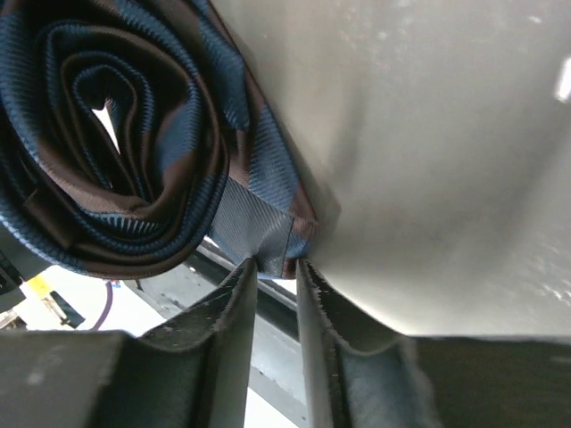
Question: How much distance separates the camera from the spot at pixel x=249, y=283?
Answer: about 11.6 cm

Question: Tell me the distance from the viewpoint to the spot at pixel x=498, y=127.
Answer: about 7.4 cm

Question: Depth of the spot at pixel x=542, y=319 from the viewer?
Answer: about 9.4 cm

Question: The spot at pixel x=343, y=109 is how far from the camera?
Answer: about 9.5 cm

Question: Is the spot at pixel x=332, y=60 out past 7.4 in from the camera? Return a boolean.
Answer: false

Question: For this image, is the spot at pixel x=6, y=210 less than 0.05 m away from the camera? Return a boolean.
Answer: false

